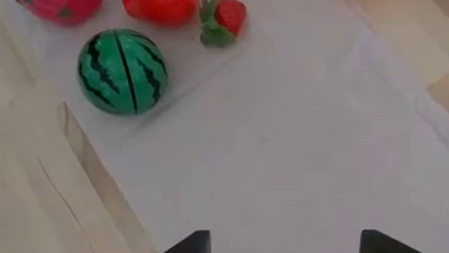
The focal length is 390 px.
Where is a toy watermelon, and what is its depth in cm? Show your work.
Pixel: (122, 68)
Opposite edges: (78, 71), (165, 71)
Span in the image = 165 - 78 = 87 px
Real span ~ 5.8 cm
Depth = focal length * real span / span in the image = 390 * 5.8 / 87 = 26.0 cm
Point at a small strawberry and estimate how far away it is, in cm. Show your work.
Pixel: (224, 10)
Opposite edges: (201, 19), (244, 19)
Span in the image = 244 - 201 = 43 px
Real span ~ 3.3 cm
Depth = focal length * real span / span in the image = 390 * 3.3 / 43 = 29.9 cm
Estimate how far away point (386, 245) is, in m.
0.095
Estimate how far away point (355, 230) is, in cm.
27.5
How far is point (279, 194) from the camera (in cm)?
28.7
